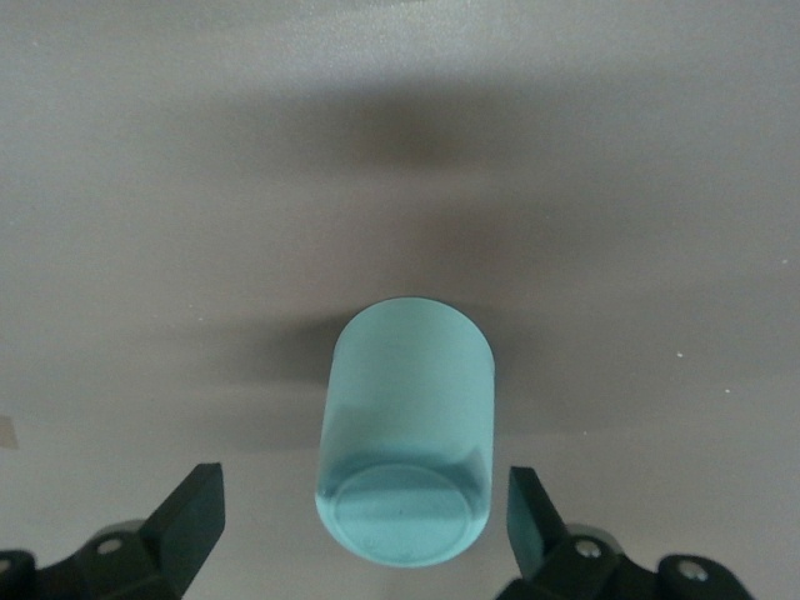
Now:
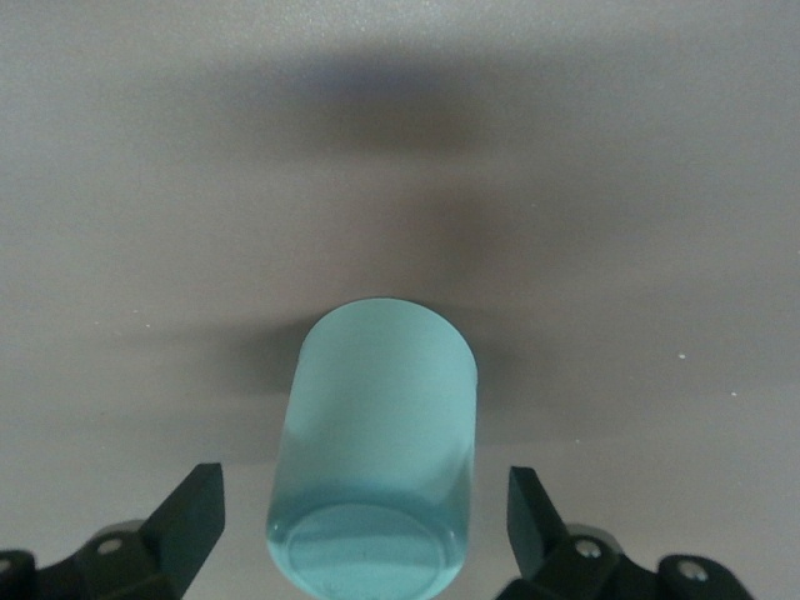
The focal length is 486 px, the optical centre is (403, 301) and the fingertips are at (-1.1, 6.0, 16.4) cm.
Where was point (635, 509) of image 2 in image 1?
[638, 502]
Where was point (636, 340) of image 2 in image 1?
[638, 339]
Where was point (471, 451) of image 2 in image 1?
[491, 434]
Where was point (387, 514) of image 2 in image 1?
[423, 474]
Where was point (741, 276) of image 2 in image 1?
[733, 283]
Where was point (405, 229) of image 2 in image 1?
[430, 236]
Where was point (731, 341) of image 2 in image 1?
[725, 342]
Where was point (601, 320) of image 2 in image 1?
[606, 320]
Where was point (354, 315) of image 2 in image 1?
[384, 313]
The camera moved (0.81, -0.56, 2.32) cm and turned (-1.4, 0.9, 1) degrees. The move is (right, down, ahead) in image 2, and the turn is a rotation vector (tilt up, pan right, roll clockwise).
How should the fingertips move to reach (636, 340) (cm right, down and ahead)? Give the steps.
In image 1: (638, 339)
Lens distortion: small
Without the rotation = (638, 339) rotated by (1.4, -0.9, -1) degrees = (629, 323)
Shift in y = 323 - 340 = -17 px
Pixels from centre = 323 - 301 = 22 px
Depth = (focal length * move down - pixels from centre * move ahead) / shift = (486 * (-0.56) - 22 * 2.32) / (-17) = (-272.16 - 51.04) / (-17) = -323.2 / (-17) = 19.0 cm
Right of the camera = (x - centre x) * depth / focal length = (636 - 403) * 19.0 / 486 = 9.1 cm
Down from the camera = (y - centre y) * depth / focal length = (340 - 301) * 19.0 / 486 = 1.5 cm
Offset = (right, down, depth) - fingertips = (9.1, 1.5, 19.0) - (-1.1, 6.0, 16.4) = (10.2, -4.5, 2.6) cm
Would closing now pinch that exact spot? no
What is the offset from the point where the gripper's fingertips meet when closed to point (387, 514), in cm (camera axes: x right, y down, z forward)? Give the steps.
In image 1: (423, 474)
Lens distortion: small
Without the rotation = (423, 474) rotated by (1.4, -0.9, -1) degrees = (418, 460)
Shift in y = 460 - 514 = -54 px
Pixels from centre = 460 - 301 = 159 px
Depth = (focal length * move down - pixels from centre * move ahead) / shift = (486 * (-0.56) - 159 * 2.32) / (-54) = (-272.16 - 368.88) / (-54) = -641.04 / (-54) = 11.9 cm
Right of the camera = (x - centre x) * depth / focal length = (387 - 403) * 11.9 / 486 = -0.4 cm
Down from the camera = (y - centre y) * depth / focal length = (514 - 301) * 11.9 / 486 = 5.2 cm
Offset = (right, down, depth) - fingertips = (-0.4, 5.2, 11.9) - (-1.1, 6.0, 16.4) = (0.7, -0.8, -4.5) cm
Would closing now pinch that exact spot? maybe
